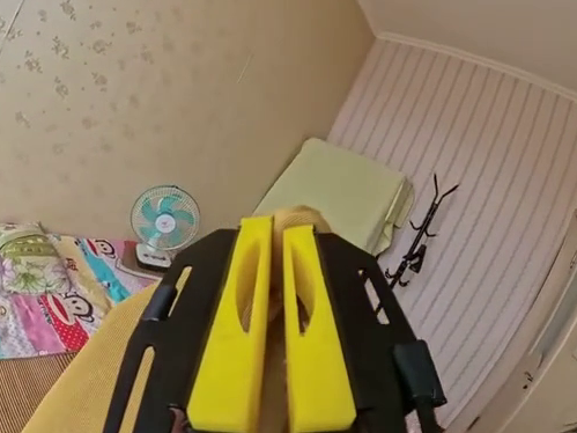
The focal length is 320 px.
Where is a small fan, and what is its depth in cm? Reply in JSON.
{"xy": [164, 219], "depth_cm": 161.4}
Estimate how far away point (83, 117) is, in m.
1.319
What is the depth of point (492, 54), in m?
2.116
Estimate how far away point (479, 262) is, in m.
2.209
